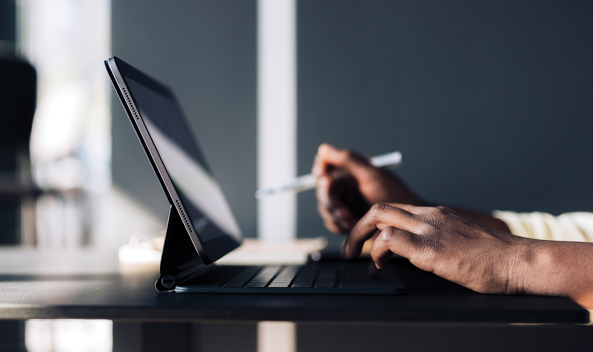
Prompt: Which is more close to camera, the spot at pixel (506, 6) or the white stylus seen at (310, 178)?
Response: The white stylus seen at (310, 178)

Prompt: please estimate depth for the spot at pixel (485, 41)
Report lengths in centimetres.
Response: 67.3 cm

Prompt: Report the depth value at the spot at pixel (343, 97). Report lengths in centimetres.
Response: 69.5 cm

Prompt: How far is the spot at pixel (140, 180) from me, looking through this camera? Report lengths in centimetres.
Response: 72.9 cm

Prompt: Now find how far the white stylus seen at (310, 178) is from the spot at pixel (343, 97). Report lengths in centimetres.
Response: 16.8 cm

